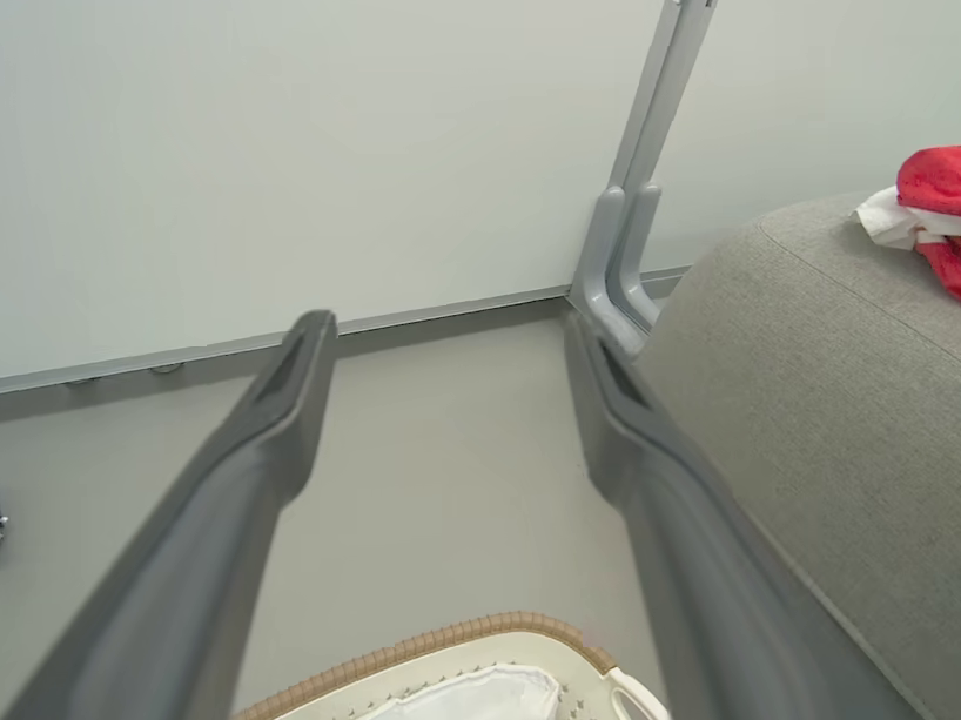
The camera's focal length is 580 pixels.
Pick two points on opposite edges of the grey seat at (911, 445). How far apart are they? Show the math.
Actual span ≈ 33.6 cm
Edge pixels: (911, 254), (911, 700)
Span in pixels = 700 - 254 = 446 px
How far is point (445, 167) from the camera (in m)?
0.651
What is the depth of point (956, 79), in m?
0.978
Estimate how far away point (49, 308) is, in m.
0.554
